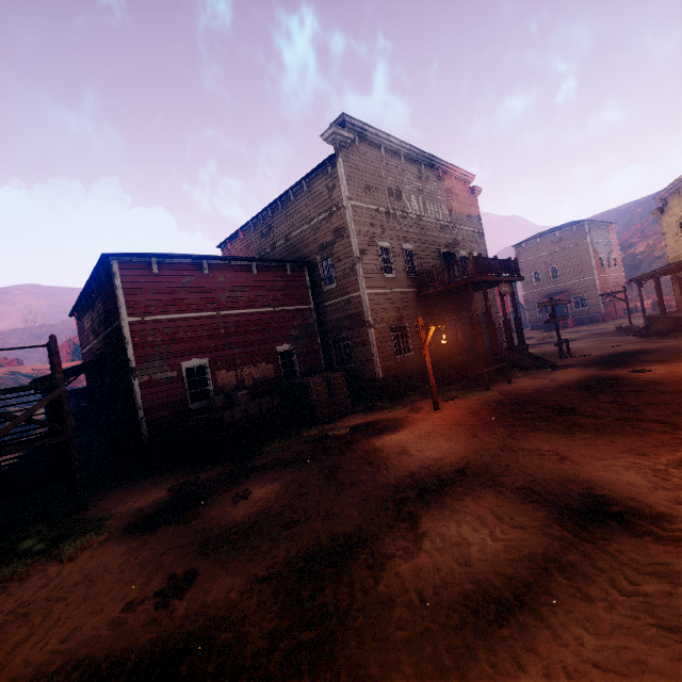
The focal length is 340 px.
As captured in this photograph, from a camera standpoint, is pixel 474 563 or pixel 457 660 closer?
pixel 457 660

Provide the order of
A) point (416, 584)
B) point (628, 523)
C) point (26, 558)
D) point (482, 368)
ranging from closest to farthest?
point (416, 584), point (628, 523), point (26, 558), point (482, 368)

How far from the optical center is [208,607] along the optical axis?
4.29 m

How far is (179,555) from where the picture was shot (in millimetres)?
5668

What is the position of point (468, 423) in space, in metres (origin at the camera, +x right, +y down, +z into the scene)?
(3.73, 2.42, 9.98)

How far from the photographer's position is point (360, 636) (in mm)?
3477

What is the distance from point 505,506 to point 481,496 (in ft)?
1.70

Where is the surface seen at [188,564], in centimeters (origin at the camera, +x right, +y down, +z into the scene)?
(-241, 352, 537)

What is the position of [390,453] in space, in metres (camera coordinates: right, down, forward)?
(1.26, 2.87, 8.70)

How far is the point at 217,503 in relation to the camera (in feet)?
24.7

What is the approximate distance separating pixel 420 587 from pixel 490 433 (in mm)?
5678

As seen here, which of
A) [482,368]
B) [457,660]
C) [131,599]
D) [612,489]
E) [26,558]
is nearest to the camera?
[457,660]

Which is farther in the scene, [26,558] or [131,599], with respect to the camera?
[26,558]

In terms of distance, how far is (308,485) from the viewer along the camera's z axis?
25.0 feet

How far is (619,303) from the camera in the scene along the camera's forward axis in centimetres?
3931

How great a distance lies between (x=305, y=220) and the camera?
1697cm

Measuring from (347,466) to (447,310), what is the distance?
1351 cm

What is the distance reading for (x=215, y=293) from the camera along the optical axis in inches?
524

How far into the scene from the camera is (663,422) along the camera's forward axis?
7.46m

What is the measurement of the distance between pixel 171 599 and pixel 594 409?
1031 cm

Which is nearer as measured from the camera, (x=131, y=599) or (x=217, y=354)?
(x=131, y=599)

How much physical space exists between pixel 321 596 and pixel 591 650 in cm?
271

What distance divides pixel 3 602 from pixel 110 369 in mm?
9409
